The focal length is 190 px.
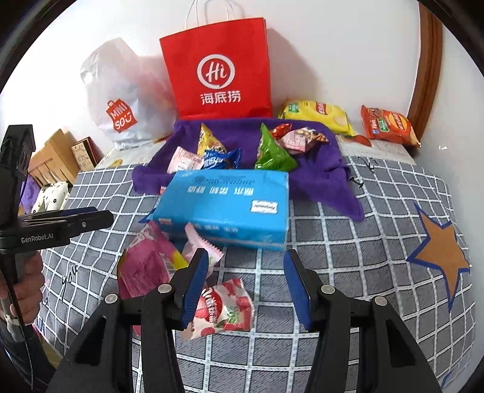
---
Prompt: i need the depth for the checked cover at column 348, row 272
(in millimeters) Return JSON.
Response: {"value_mm": 188}

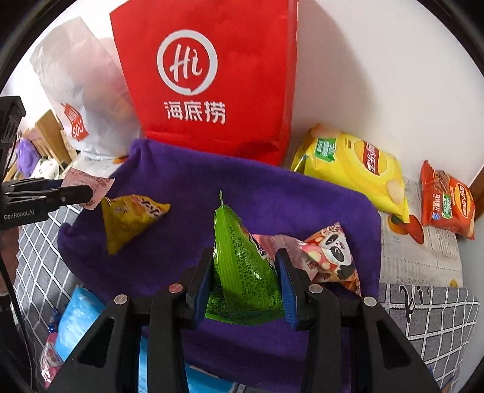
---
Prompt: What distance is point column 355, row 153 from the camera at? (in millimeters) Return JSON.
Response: {"value_mm": 217}

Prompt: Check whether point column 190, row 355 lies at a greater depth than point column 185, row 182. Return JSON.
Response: {"value": false}

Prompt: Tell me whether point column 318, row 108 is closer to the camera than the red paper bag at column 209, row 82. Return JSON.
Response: {"value": false}

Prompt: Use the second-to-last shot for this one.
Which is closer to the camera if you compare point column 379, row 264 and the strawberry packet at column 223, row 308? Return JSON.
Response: {"value": "strawberry packet at column 223, row 308"}

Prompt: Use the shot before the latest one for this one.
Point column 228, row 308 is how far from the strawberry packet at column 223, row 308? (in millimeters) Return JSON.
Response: {"value_mm": 4}

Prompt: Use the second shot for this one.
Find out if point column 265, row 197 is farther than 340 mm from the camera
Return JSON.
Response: {"value": false}

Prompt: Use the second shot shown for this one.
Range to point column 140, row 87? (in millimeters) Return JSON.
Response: {"value_mm": 191}

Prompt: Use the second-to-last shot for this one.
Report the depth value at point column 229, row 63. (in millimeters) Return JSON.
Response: {"value_mm": 304}

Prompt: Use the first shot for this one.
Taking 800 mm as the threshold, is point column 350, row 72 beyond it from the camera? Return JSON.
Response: {"value": false}

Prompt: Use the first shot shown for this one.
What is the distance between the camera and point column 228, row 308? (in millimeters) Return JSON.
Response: {"value_mm": 155}

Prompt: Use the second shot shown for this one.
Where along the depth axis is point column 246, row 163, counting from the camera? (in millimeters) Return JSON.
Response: {"value_mm": 217}

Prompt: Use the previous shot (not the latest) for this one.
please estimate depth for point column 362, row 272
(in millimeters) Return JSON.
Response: {"value_mm": 185}

